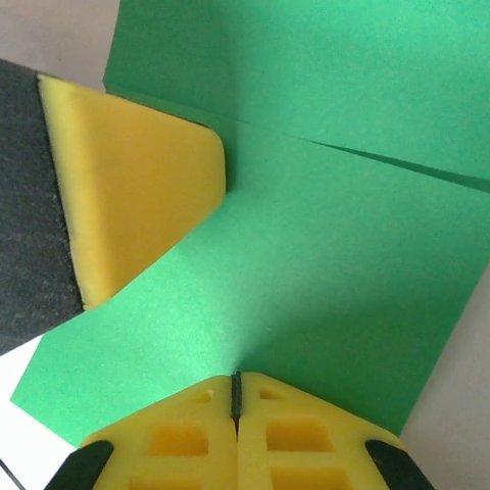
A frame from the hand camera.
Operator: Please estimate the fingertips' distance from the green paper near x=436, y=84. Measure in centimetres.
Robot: 7.5 centimetres away.
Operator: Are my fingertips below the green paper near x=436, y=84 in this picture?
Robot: Yes.
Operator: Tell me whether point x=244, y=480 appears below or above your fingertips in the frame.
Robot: Point x=244, y=480 appears below the fingertips in the frame.
